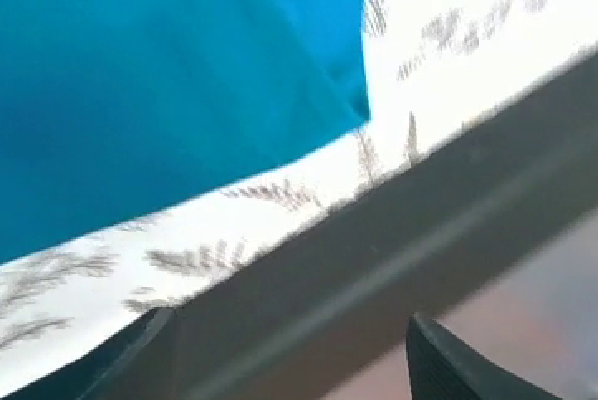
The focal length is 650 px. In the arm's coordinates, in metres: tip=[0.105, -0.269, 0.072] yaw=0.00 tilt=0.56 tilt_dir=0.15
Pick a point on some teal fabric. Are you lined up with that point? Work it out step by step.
Teal fabric: pixel (43, 40)
Spot straight below the gripper: (179, 181)
Error right in the picture ≈ -0.028 m
Error up in the picture ≈ 0.061 m
Picture right, in the arm's axes = (cos(yaw), sin(yaw)) = (cos(0.00), sin(0.00)) = (1.000, 0.000)
Picture up, in the arm's axes = (-sin(yaw), cos(yaw)) = (0.000, 1.000)
Move = error right × picture right + error up × picture up = -0.028 × (1.000, 0.000) + 0.061 × (0.000, 1.000) = (-0.028, 0.061) m
Goal = tip + move = (0.105, -0.269) + (-0.028, 0.061) = (0.077, -0.208) m
Length of the move = √((-0.028)² + 0.061²) = 0.067 m
Lined up (within 0.02 m)? 0.067 ≥ 0.02, so no
